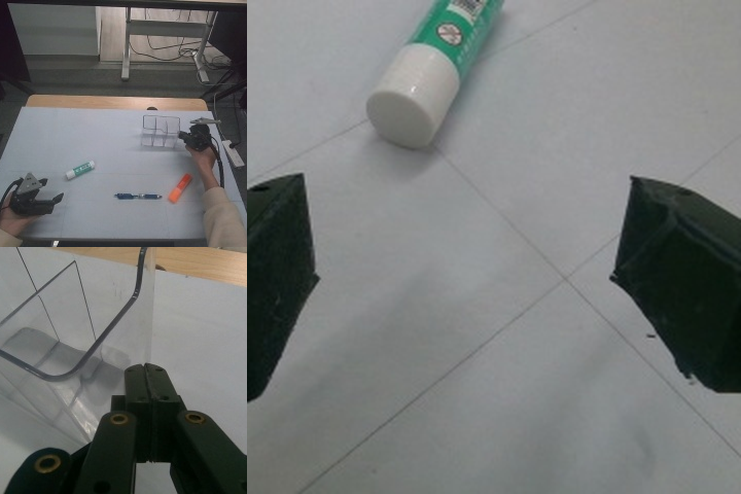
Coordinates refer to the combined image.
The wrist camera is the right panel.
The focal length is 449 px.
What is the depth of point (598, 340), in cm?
13.2
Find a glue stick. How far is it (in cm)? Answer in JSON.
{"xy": [437, 56], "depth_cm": 15.3}
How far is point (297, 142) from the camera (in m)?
0.16
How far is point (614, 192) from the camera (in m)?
0.16
